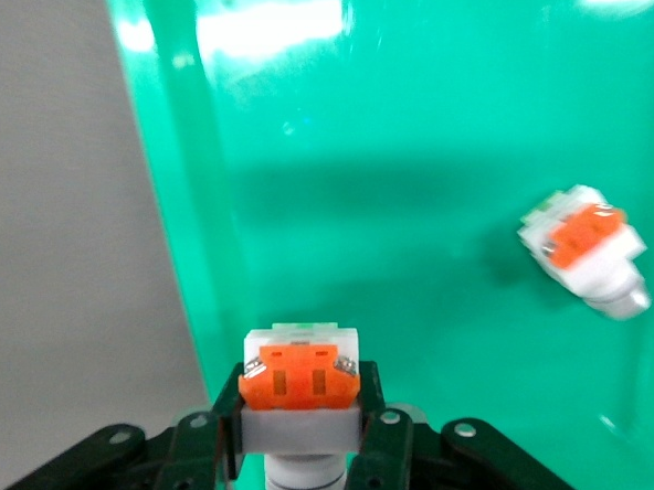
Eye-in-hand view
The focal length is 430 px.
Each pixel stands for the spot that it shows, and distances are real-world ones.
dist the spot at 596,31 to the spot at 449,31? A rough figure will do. Looks like 67 millimeters.
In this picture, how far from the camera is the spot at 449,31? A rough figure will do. Approximately 187 millimeters.
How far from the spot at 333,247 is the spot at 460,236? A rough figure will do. Roughly 65 millimeters in a straight line.
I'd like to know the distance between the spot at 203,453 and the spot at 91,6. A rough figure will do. Roughly 185 millimeters in a straight line.
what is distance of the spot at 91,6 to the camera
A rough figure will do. 181 millimeters.
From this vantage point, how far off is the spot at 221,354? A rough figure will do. Depth: 204 millimeters.
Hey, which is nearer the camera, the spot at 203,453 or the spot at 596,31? The closer one is the spot at 203,453.
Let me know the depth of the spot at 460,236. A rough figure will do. The camera is 217 millimeters from the spot at 460,236.
